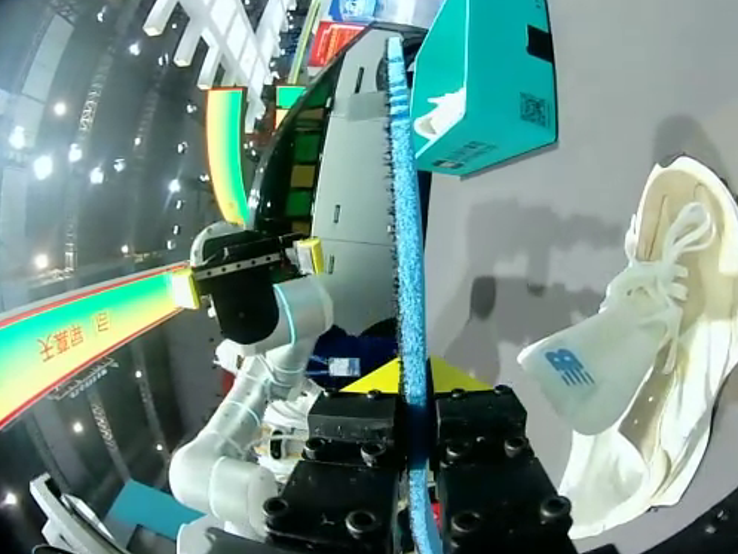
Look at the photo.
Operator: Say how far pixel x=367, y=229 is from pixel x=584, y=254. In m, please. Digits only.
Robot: 2.315
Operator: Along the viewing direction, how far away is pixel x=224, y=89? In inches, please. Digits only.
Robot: 211.0
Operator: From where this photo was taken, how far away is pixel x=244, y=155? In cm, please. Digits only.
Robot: 568.8
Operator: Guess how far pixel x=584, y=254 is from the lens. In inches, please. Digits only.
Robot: 11.5
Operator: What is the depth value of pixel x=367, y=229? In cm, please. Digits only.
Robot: 256.4
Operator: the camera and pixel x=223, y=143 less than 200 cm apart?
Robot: No.
